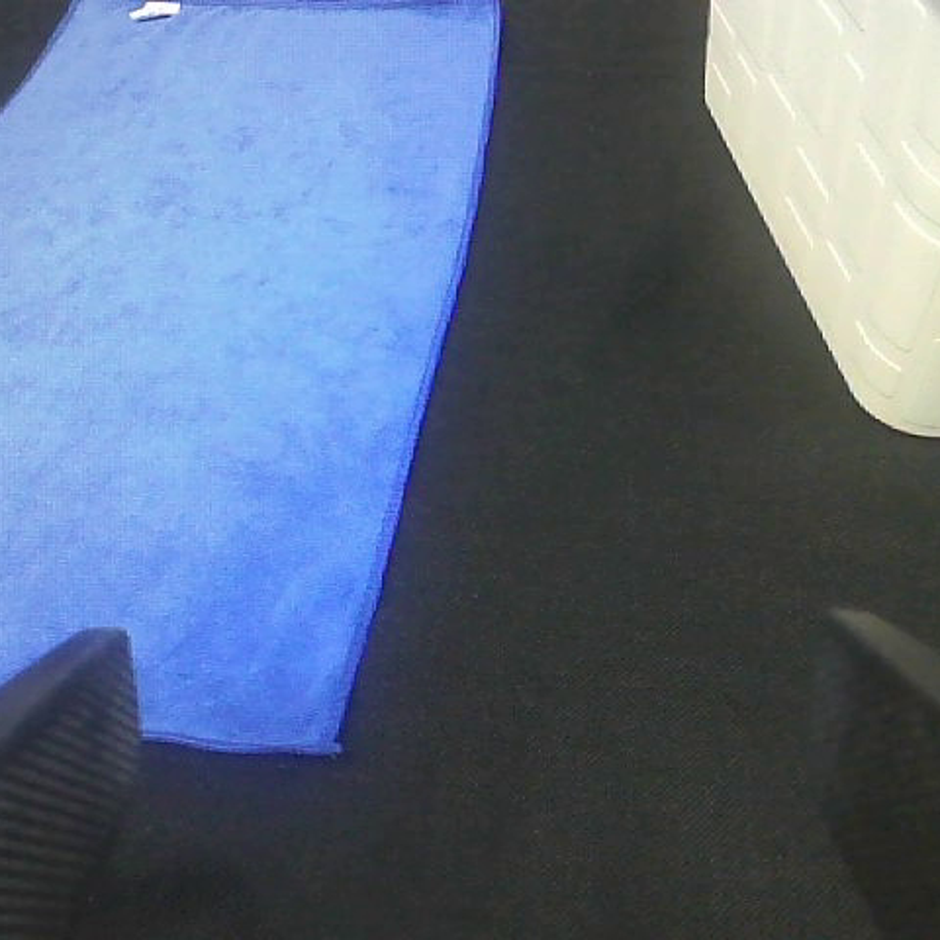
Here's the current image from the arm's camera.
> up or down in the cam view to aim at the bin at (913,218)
I'd say up.
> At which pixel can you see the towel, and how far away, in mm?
(171,333), 518 millimetres
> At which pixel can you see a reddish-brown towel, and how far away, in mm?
I don't see any reddish-brown towel in this image.
